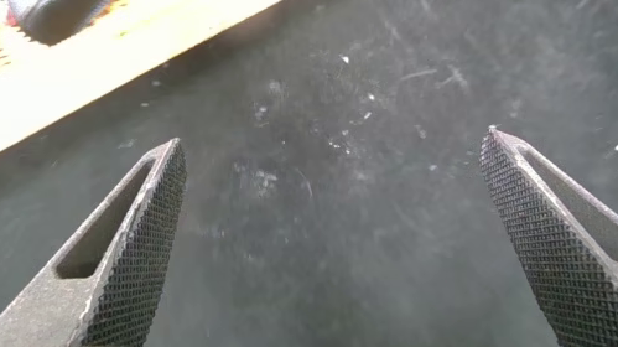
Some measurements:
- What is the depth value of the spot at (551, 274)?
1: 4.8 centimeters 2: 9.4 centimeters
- 2
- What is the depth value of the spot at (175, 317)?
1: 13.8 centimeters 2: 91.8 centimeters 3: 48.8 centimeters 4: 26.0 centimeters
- 4
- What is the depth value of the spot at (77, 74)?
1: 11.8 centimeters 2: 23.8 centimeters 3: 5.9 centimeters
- 2
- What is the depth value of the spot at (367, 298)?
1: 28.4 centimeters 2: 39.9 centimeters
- 1
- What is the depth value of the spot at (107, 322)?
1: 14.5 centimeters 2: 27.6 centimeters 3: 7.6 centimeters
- 3
